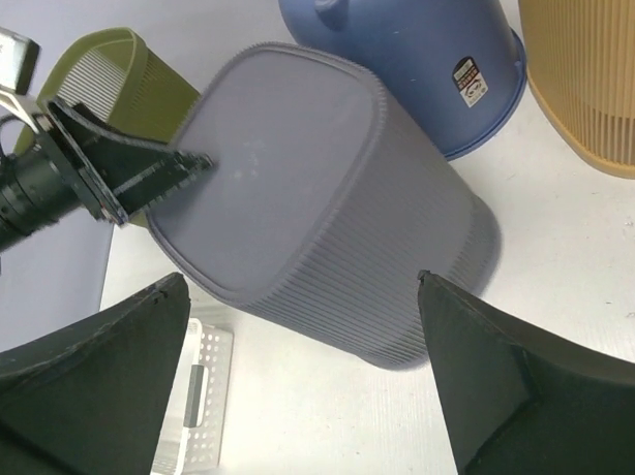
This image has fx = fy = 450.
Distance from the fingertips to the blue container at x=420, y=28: 35cm.
